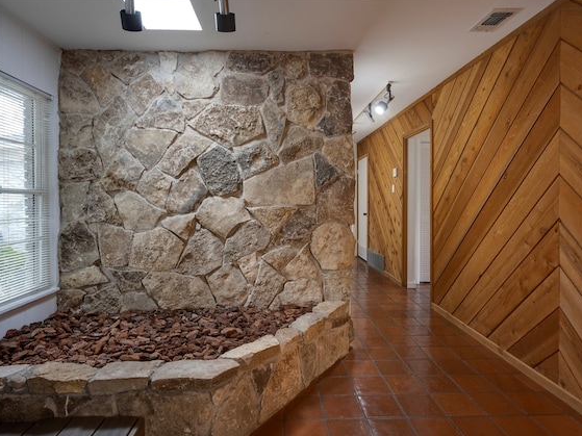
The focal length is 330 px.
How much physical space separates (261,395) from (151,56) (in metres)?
2.49

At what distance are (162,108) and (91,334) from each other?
5.48 feet

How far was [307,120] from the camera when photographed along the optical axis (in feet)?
8.36

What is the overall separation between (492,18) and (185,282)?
280 cm

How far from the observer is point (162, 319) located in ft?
7.66

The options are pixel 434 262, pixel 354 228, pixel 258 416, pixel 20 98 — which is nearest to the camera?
pixel 258 416

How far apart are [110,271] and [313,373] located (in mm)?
1681

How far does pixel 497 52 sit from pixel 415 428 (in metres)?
2.73

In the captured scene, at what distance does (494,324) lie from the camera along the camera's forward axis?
8.74 ft

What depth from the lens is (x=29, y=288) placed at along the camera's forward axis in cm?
219

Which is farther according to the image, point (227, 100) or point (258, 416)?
point (227, 100)

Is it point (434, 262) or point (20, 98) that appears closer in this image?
point (20, 98)

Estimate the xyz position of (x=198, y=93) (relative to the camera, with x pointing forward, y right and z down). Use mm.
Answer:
(2479, -711, -957)

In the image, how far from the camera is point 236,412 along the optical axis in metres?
1.64

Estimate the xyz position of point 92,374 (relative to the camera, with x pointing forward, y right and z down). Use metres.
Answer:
(1.54, -0.96, 0.75)

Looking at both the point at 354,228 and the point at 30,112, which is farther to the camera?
the point at 354,228

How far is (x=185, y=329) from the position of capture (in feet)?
7.11

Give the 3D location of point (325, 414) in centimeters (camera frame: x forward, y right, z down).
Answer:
(192, 20, 114)

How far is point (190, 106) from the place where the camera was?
2477 mm

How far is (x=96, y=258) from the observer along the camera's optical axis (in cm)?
246

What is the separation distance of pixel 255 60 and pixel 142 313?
212 cm

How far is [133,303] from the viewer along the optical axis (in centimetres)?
250

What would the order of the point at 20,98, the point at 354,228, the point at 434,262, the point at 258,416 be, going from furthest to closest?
the point at 354,228 → the point at 434,262 → the point at 20,98 → the point at 258,416
